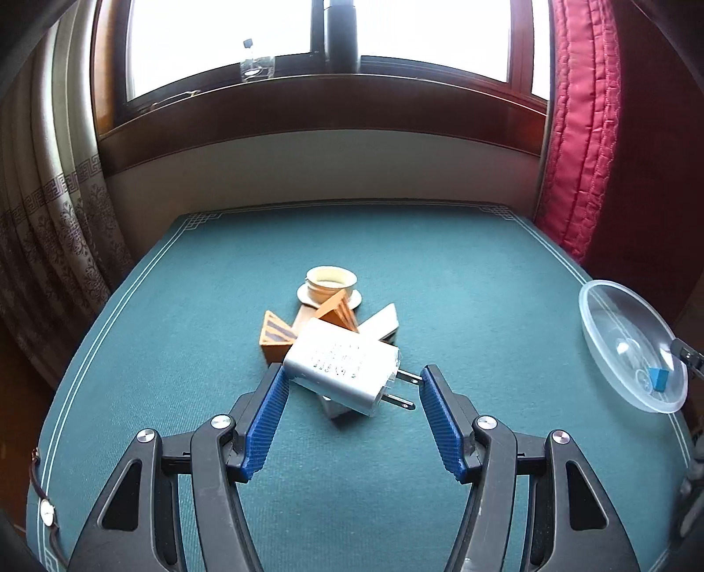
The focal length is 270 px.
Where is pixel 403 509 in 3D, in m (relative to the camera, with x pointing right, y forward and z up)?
(0.033, 0.133, -0.136)

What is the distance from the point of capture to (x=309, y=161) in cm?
47.8

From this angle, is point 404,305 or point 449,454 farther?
point 404,305

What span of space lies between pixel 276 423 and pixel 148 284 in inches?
14.02

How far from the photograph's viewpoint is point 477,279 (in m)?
0.323

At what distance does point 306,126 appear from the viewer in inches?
16.84

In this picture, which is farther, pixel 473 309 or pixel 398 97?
pixel 398 97

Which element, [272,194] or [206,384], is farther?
[272,194]

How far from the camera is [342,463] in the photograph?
160 mm

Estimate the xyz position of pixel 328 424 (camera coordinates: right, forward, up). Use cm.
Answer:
(-1.8, 18.4, -9.3)

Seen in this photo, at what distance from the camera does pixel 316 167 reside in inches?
19.19

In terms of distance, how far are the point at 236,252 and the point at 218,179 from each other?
227 millimetres

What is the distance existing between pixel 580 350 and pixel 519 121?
499 millimetres

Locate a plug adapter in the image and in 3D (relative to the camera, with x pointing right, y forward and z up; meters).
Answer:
[341,372], at (-0.004, 0.106, -0.030)

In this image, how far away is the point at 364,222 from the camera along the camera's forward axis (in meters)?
0.446

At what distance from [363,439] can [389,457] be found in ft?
0.076

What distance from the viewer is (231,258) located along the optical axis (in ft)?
1.191

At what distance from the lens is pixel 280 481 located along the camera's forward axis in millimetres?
147
